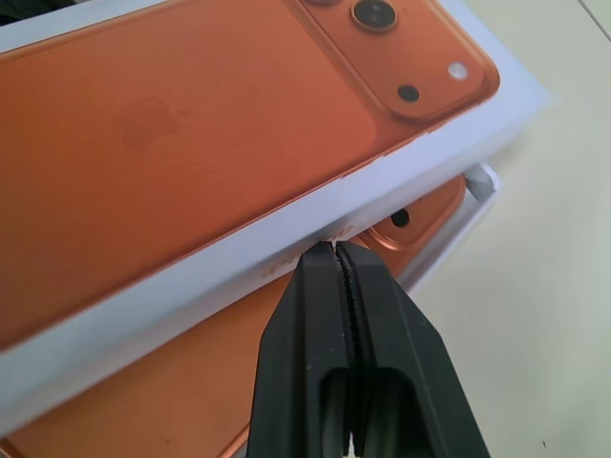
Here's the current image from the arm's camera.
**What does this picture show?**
A dark gripper is at the edge of a white phone box lid with an orange phone pictured on it, above an open box holding an orange phone.

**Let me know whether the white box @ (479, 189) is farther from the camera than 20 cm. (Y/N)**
N

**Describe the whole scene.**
A white box lid printed with an orange phone is tilted across the view, partly covering an open white box with an orange phone inside. The dark jaws of a gripper reach up from the bottom to the side of the lid. The boxes are over a pale, off-white surface.

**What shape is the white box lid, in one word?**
Rectangular

